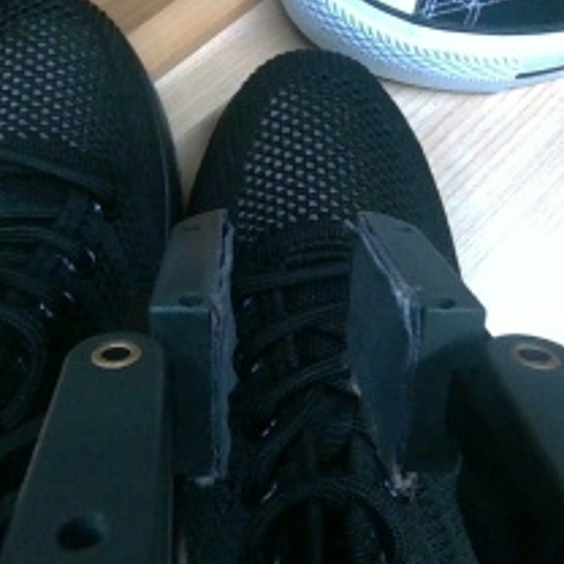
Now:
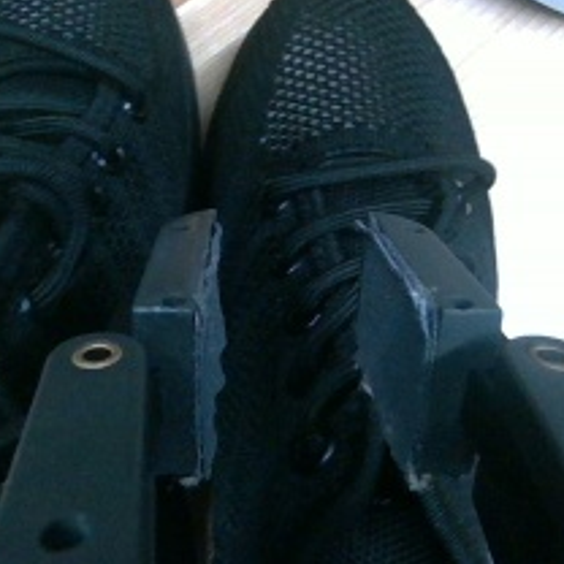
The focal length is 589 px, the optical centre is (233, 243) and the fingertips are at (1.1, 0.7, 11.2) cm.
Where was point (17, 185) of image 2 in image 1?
out of view
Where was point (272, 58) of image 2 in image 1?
[243, 145]
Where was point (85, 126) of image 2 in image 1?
[55, 234]
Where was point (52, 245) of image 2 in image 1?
[20, 362]
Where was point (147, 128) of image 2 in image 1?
[120, 224]
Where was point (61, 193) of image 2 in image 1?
[31, 306]
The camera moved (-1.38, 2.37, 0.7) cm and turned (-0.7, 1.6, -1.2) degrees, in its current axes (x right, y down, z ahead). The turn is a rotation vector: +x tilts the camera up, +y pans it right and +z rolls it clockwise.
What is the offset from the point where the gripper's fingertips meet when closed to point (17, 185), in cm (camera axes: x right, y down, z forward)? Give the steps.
In image 1: out of view, so can't triangulate
Depth ~ 12.2 cm
Right of the camera = (x - centre x) * depth / focal length = (17 - 233) * 12.2 / 589 = -4.5 cm
Down from the camera = (y - centre y) * depth / focal length = (185 - 243) * 12.2 / 589 = -1.2 cm
From the fingertips = (right, down, depth) - fingertips = (-4.5, -1.2, 12.2) - (1.1, 0.7, 11.2) = (-5.6, -1.9, 1.0) cm
Between the fingers? no
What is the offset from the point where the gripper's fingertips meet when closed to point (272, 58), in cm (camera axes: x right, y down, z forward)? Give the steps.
In image 1: (243, 145)
Lens distortion: small
With the camera's turn undone = (243, 145) rotated by (0.7, -1.6, 1.2) degrees = (229, 138)
Shift in y = 138 - 58 = 80 px
Pixels from centre = 138 - 243 = -105 px
Depth = (focal length * move down - pixels from centre * move ahead) / shift = (589 * 2.37 - (-105) * 0.7) / 80 = (1395.93 - (-73.5)) / 80 = 1469.43 / 80 = 18.4 cm
Right of the camera = (x - centre x) * depth / focal length = (272 - 233) * 18.4 / 589 = 1.2 cm
Down from the camera = (y - centre y) * depth / focal length = (58 - 243) * 18.4 / 589 = -5.8 cm
From the fingertips = (right, down, depth) - fingertips = (1.2, -5.8, 18.4) - (1.1, 0.7, 11.2) = (0.1, -6.5, 7.2) cm
Between the fingers? no
